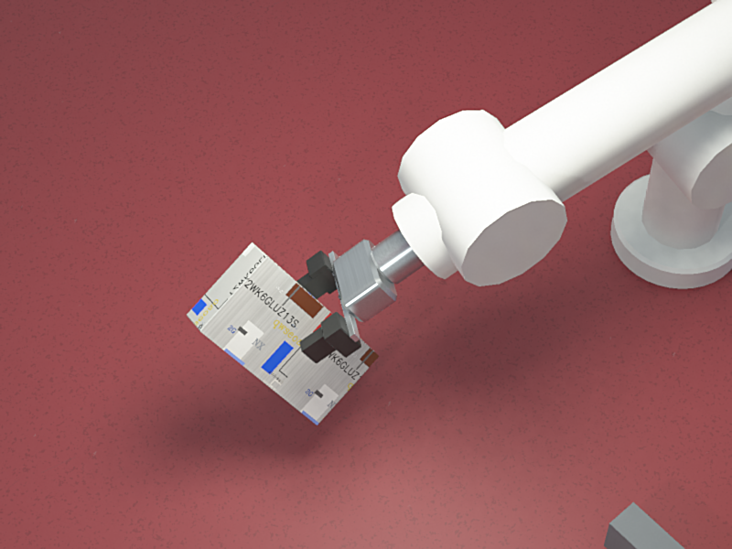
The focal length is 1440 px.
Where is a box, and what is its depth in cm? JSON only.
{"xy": [274, 333], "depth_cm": 134.4}
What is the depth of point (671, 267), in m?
1.539
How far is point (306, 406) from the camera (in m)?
1.394
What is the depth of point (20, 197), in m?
1.660
